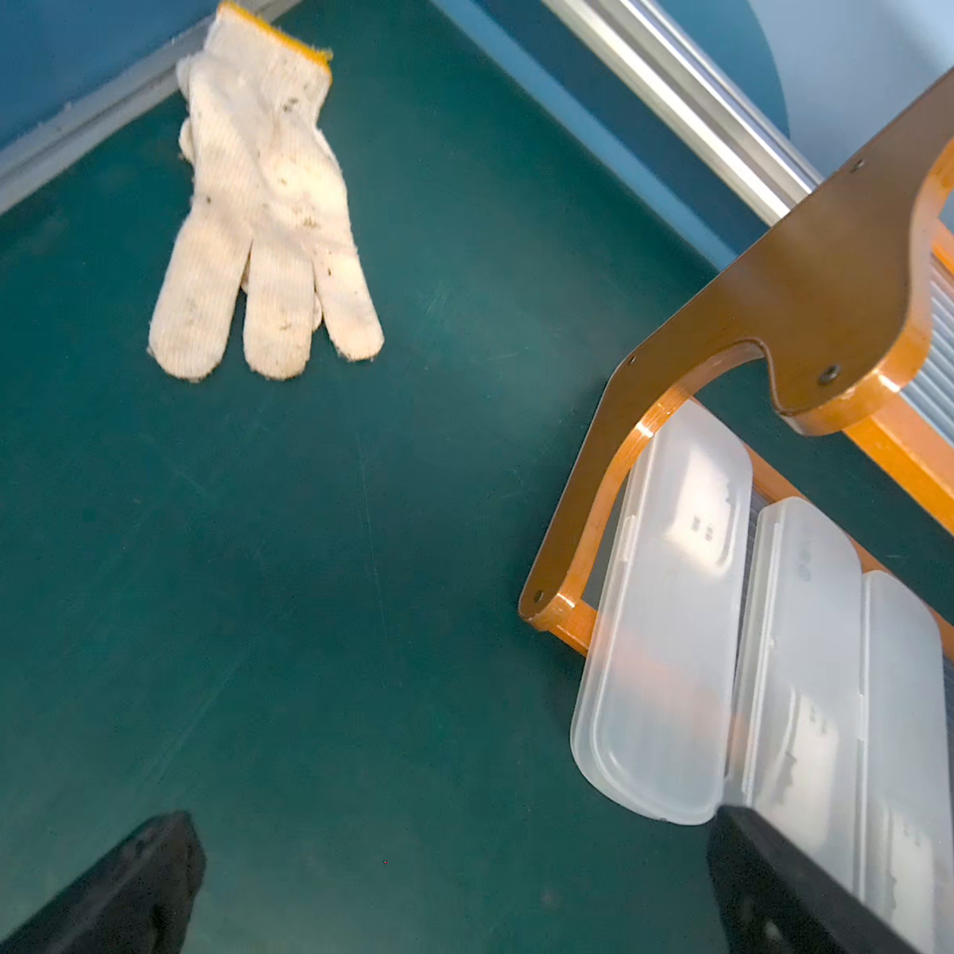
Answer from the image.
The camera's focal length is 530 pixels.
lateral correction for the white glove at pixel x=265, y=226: left
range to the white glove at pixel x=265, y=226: 0.257 m
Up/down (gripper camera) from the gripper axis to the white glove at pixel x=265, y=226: up
